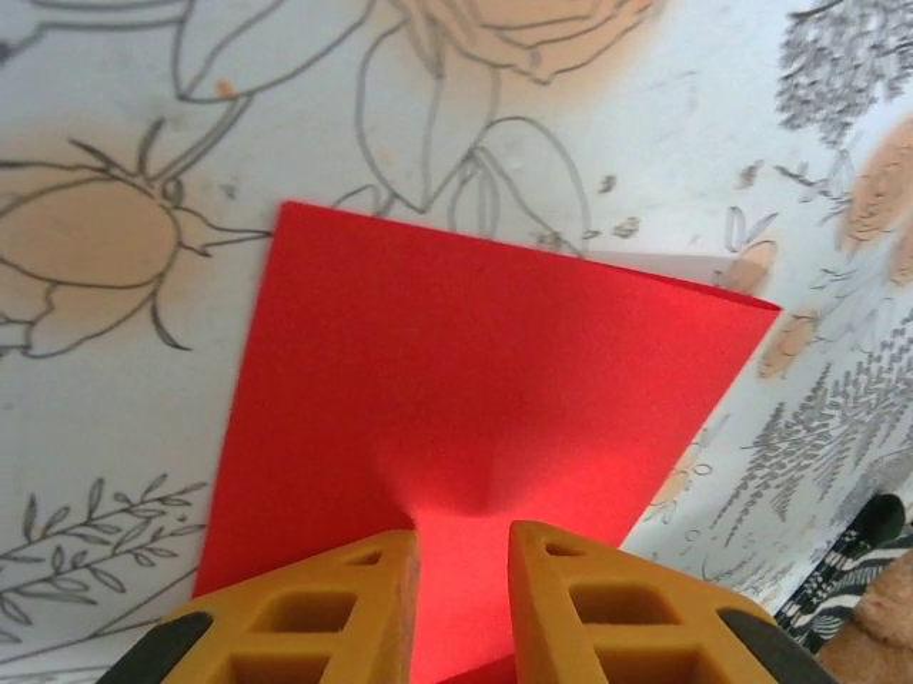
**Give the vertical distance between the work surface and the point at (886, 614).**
~2.8 centimetres

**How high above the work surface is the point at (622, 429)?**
~0.0 centimetres

